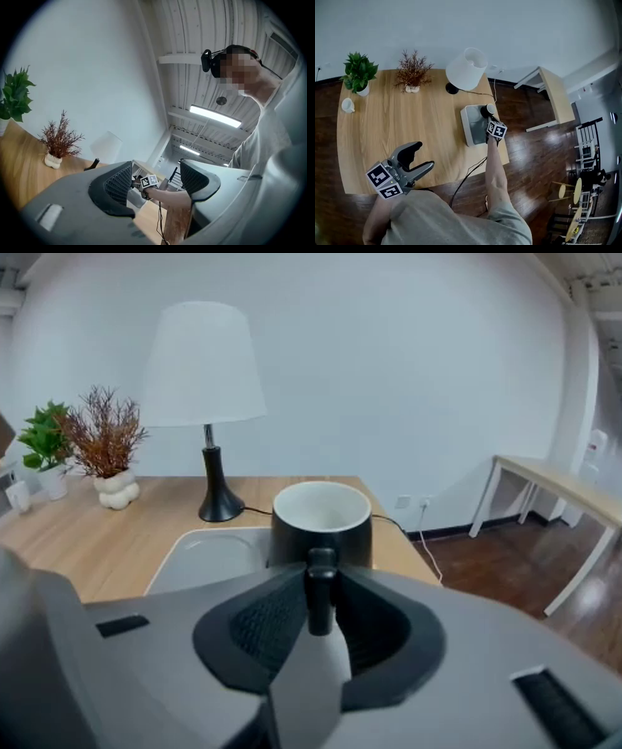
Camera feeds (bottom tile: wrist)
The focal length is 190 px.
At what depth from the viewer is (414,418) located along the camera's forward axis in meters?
0.860

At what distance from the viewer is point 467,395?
30.79 inches

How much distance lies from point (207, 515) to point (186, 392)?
9.90 inches

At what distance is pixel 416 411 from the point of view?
0.839m

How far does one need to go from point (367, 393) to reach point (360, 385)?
2.27 inches

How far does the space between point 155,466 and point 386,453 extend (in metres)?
1.350

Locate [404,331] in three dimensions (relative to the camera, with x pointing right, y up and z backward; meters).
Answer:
(0.465, 0.827, -0.634)

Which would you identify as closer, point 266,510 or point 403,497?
point 266,510

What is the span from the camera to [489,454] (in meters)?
0.965

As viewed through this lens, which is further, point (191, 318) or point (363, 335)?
point (363, 335)

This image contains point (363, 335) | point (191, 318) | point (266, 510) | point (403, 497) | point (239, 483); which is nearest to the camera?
point (191, 318)

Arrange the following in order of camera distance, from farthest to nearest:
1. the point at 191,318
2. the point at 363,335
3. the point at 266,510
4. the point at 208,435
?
the point at 363,335
the point at 266,510
the point at 208,435
the point at 191,318

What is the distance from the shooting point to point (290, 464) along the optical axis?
3.241 feet

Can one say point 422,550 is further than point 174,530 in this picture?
Yes

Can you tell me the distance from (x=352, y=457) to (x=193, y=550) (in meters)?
0.857

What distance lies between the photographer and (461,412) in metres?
0.833

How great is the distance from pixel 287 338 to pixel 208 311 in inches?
28.64

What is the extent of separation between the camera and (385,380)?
2.510 ft

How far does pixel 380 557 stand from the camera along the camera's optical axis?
0.308m

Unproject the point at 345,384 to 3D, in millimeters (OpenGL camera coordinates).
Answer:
(163, 562, -780)

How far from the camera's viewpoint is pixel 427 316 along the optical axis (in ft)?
1.895

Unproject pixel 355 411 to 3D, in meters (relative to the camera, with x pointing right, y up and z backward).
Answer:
(0.220, 0.446, -0.846)

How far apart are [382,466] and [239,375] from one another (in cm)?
92.8
